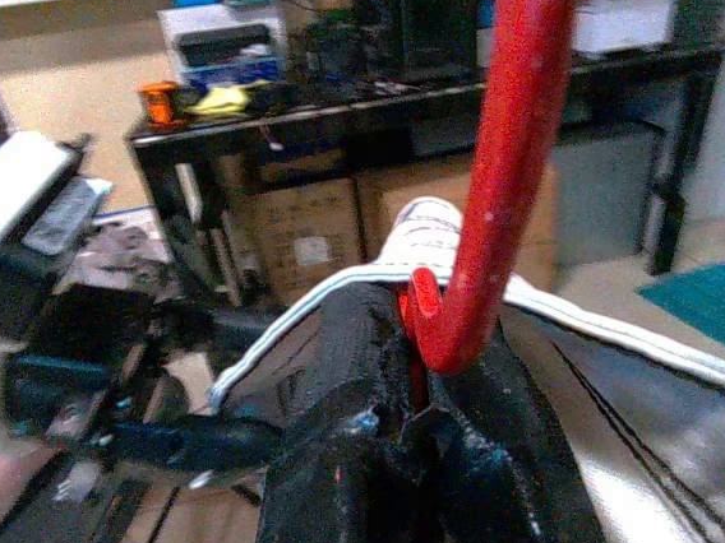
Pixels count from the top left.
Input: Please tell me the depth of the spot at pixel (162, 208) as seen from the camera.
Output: 43.0 inches
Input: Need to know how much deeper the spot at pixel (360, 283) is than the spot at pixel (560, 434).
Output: 1.0 inches
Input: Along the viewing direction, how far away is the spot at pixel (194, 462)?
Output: 6.9 inches
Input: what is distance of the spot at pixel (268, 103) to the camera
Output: 42.1 inches
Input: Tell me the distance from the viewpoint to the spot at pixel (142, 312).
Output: 7.8 inches
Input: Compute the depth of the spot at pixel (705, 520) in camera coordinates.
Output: 3.6 inches
